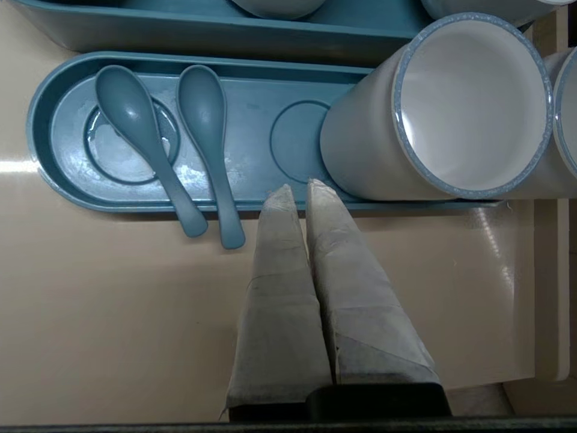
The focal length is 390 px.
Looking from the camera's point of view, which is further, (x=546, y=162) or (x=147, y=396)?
(x=147, y=396)

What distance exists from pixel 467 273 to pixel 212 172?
0.943ft

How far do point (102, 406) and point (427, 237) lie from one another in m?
0.346

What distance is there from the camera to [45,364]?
1.057 ft

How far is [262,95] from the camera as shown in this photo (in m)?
0.333

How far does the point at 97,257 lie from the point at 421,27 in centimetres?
33.8

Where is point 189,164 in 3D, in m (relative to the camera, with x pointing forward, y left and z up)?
(0.321, 0.084, 0.043)

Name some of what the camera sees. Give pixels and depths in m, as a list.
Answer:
- blue tray [38,138]: 0.275 m
- white jar [362,145]: 0.256 m

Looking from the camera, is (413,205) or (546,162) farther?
(413,205)

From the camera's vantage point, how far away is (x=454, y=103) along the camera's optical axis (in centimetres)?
22.9

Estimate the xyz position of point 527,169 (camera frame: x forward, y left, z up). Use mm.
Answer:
(231, -139, 27)

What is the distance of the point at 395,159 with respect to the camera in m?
0.227

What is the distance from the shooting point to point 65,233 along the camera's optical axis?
0.324 m

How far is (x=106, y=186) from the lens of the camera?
1.001 feet

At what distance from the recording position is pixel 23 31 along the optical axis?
312 mm

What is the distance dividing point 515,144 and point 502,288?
0.241 metres

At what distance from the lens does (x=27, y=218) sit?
0.317 metres
